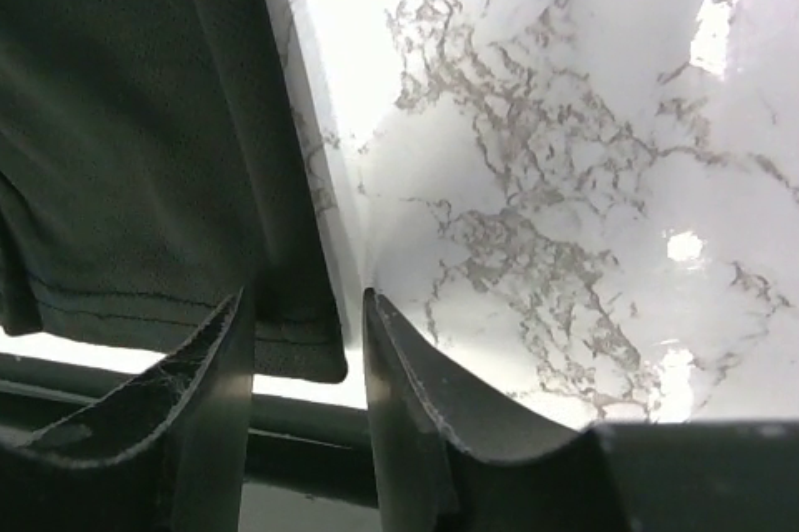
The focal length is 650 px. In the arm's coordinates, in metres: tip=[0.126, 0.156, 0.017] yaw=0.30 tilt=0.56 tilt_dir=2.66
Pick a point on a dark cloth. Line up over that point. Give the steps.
Dark cloth: pixel (42, 135)
Spot straight below the gripper: (312, 298)
Gap right in the picture ≈ -0.072 m
Gap up in the picture ≈ 0.031 m
Picture right, in the arm's axes = (cos(yaw), sin(yaw)) = (cos(0.30), sin(0.30)) = (0.955, 0.296)
Picture up, in the arm's axes = (-sin(yaw), cos(yaw)) = (-0.296, 0.955)
Move = gap right × picture right + gap up × picture up = -0.072 × (0.955, 0.296) + 0.031 × (-0.296, 0.955) = (-0.078, 0.008) m
Target = tip + move = (0.126, 0.156) + (-0.078, 0.008) = (0.048, 0.164) m
Distance to move = √((-0.078)² + 0.008²) = 0.078 m
Lined up to begin with (within 0.02 m)? 0.078 ≥ 0.02, so no
